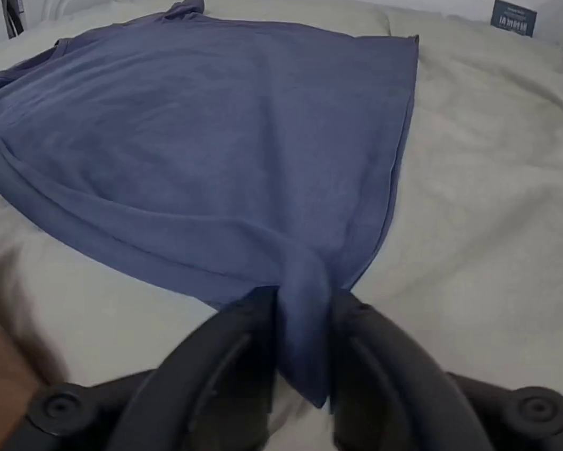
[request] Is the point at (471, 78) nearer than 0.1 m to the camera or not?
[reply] no
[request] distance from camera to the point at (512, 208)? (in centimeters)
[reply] roughly 16 cm
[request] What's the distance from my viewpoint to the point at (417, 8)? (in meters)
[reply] roughly 0.82 m
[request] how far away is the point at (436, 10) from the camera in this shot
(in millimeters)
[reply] roughly 791 mm
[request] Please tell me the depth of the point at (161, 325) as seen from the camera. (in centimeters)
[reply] roughly 13 cm
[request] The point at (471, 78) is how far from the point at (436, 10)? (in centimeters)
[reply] roughly 82 cm
